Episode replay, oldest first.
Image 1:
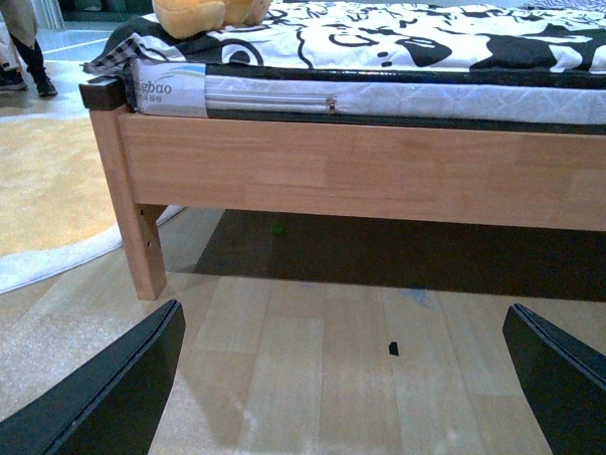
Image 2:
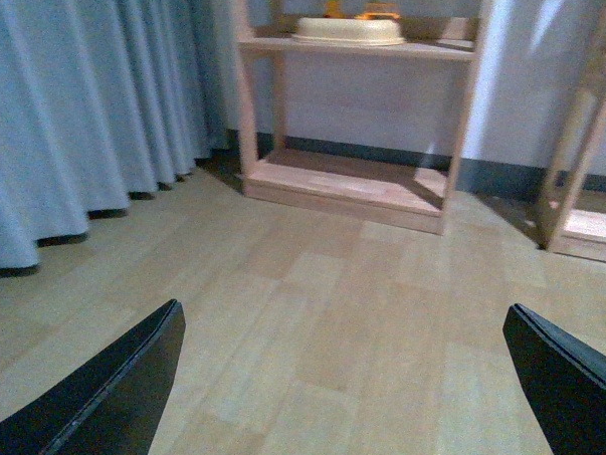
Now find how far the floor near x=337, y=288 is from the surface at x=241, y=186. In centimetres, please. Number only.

61.2

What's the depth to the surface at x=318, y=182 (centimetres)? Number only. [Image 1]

71.7

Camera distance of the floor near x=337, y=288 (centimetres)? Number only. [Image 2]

90.0

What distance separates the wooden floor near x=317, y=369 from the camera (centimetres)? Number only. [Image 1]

72.4

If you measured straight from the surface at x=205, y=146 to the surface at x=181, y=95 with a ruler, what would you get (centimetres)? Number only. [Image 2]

24.1

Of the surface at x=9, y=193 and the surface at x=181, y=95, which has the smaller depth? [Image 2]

surface at x=9, y=193

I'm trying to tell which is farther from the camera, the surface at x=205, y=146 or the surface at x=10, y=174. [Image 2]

surface at x=205, y=146

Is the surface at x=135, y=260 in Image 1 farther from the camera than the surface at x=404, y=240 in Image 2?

no

